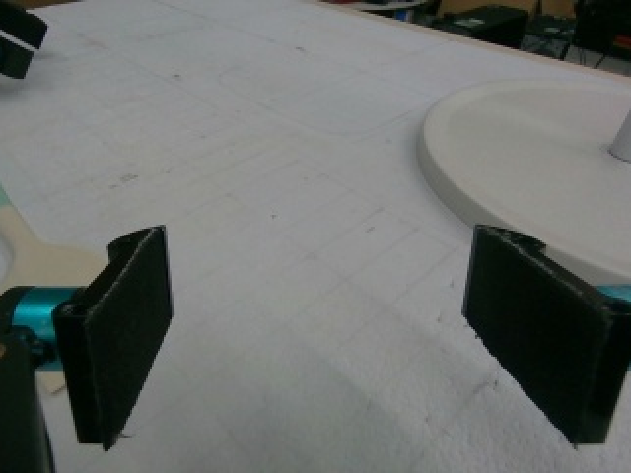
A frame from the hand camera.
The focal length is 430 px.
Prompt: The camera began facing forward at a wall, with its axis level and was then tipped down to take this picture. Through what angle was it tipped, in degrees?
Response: 41

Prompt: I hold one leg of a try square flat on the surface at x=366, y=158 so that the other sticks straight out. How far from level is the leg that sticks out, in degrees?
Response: 90

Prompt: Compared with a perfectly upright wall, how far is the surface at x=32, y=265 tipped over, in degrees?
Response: 88

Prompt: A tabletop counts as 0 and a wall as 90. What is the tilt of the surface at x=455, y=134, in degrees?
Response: 2

